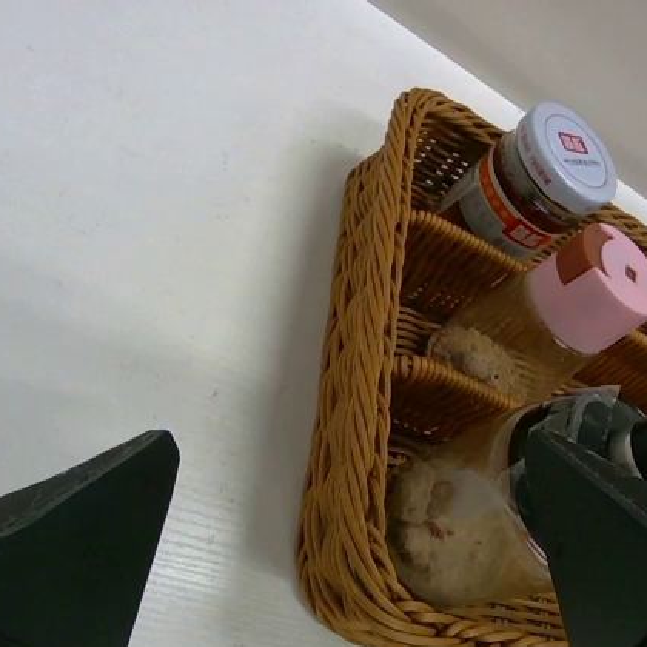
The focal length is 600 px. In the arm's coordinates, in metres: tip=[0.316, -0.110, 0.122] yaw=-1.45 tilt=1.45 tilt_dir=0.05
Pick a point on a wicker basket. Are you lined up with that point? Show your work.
Wicker basket: pixel (412, 401)
Where the gripper would land, going straight down: (202, 548)
Offset right in the image ≈ 0.067 m
Offset up in the image ≈ 0.063 m
Image right, in the arm's axes = (cos(yaw), sin(yaw)) = (cos(-1.45), sin(-1.45)) = (0.121, -0.993)
Image up, in the arm's axes = (-sin(yaw), cos(yaw)) = (0.993, 0.121)
Move = offset right · image right + offset up · image up = 0.067 · (0.121, -0.993) + 0.063 · (0.993, 0.121) = (0.071, -0.059) m
New position = tip + move = (0.316, -0.110) + (0.071, -0.059) = (0.387, -0.169) m
Length of the move = √(0.071² + (-0.059)²) = 0.092 m
Lined up (within 0.02 m)? 0.092 ≥ 0.02, so no
